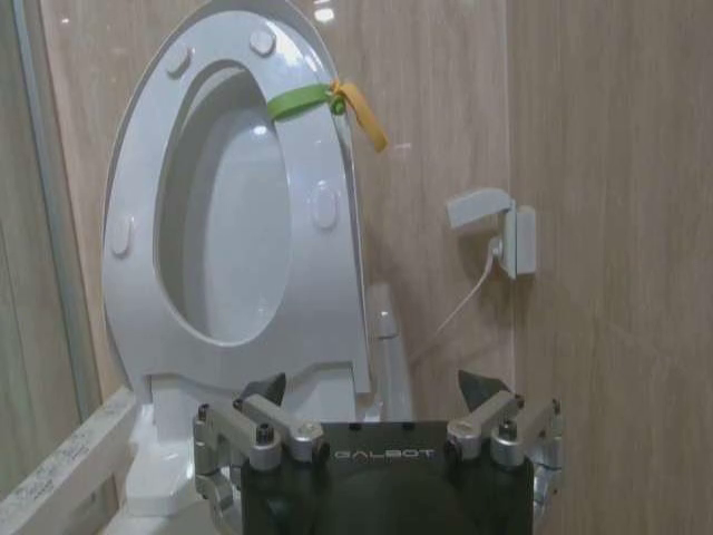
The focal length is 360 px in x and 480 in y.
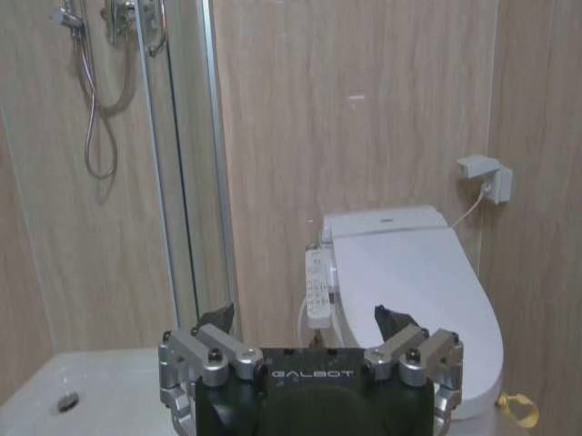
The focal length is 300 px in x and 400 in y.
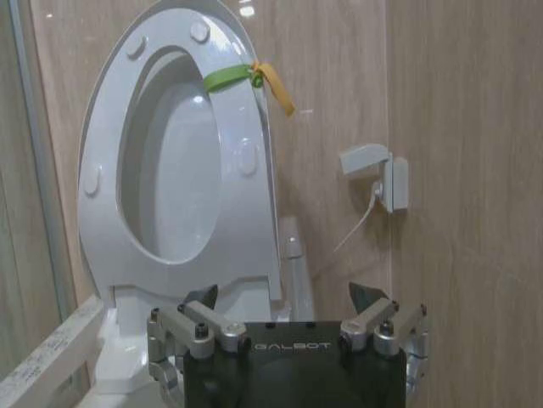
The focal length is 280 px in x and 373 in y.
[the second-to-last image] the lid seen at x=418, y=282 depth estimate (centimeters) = 80
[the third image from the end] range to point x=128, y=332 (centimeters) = 52
